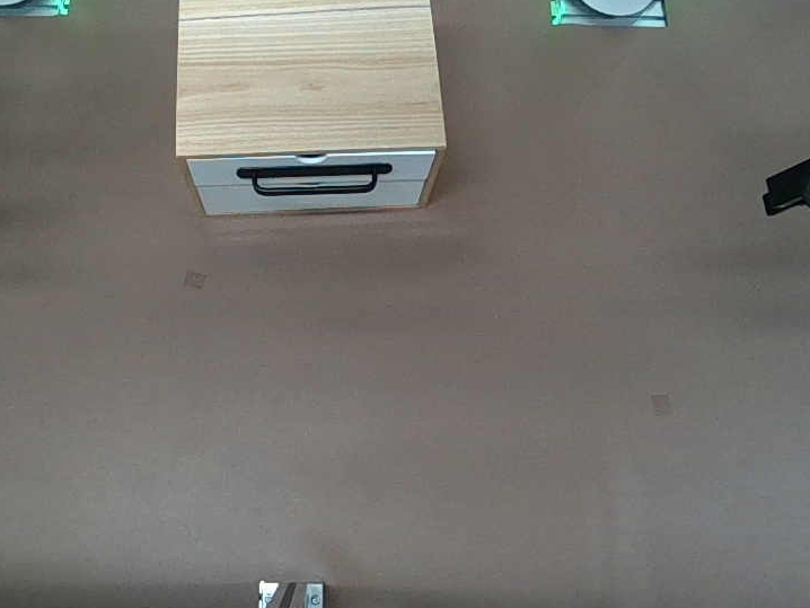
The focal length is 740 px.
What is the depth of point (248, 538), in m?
0.990
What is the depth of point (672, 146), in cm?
118.1
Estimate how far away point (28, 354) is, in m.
1.073
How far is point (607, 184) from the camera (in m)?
1.160
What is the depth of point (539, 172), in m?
1.165
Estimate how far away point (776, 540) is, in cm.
98.8
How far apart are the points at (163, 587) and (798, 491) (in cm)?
87.3
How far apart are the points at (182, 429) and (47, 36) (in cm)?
70.7
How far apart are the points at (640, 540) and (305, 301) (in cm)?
56.0
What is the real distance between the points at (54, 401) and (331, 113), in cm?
56.2
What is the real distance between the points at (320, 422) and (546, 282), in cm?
39.9
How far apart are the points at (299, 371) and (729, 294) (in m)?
0.654
